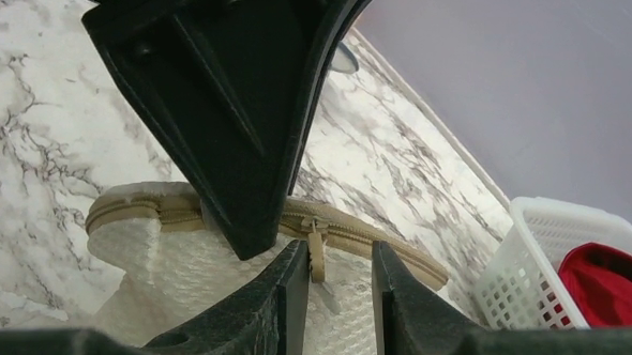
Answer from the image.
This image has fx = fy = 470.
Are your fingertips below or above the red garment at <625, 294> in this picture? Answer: Above
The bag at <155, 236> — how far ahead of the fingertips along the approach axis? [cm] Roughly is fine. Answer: 1 cm
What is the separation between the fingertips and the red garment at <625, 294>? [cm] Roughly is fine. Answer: 32 cm
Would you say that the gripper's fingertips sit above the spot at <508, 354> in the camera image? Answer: Yes
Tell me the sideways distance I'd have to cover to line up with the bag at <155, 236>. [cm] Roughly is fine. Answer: Left by 6 cm
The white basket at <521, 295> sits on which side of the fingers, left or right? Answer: Right
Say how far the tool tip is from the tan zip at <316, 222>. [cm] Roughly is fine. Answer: 2 cm
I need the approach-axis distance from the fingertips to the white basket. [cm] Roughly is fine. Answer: 10 cm
